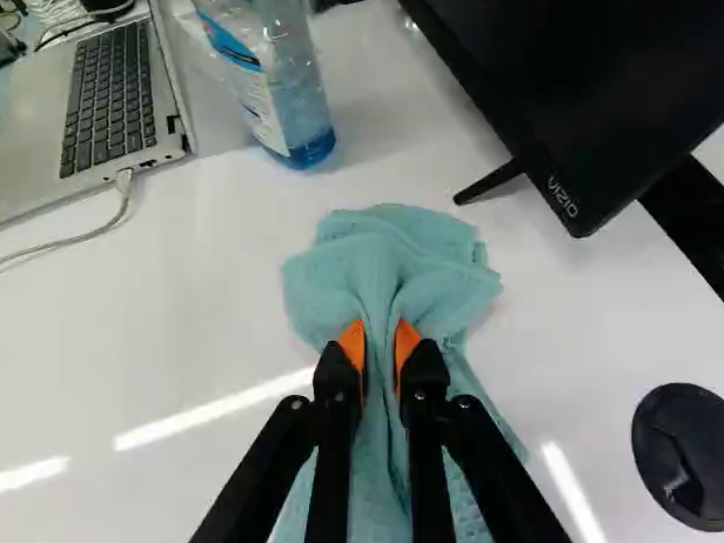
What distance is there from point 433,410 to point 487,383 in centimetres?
9.5

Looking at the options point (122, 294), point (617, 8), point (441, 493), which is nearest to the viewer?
point (441, 493)

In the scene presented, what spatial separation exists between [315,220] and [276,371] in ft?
0.437

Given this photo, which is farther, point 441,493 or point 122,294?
point 122,294

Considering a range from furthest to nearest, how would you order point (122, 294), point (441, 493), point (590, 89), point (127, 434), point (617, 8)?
point (122, 294) > point (127, 434) > point (590, 89) > point (617, 8) > point (441, 493)

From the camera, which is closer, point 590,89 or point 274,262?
point 590,89

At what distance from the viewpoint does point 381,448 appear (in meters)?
0.148

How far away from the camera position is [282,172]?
0.944ft

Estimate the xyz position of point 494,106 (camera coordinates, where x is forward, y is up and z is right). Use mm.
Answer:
(227, 134, 108)

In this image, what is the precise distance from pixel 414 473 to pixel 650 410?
19.4cm

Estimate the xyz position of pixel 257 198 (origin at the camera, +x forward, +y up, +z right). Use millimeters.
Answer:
(276, 70, -98)

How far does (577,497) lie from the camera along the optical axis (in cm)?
15.6

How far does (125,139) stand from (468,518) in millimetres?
444

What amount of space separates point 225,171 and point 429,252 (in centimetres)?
22.8

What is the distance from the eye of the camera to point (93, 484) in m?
0.181

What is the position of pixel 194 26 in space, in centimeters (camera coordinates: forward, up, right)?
(42.0, 35.2, -24.0)

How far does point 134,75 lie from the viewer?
0.354 meters

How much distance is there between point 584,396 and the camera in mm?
179

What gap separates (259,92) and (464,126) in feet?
0.659

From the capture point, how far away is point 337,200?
267mm

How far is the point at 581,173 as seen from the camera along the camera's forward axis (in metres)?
0.167

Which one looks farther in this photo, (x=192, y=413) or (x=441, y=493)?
(x=192, y=413)

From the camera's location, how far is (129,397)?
0.670 feet
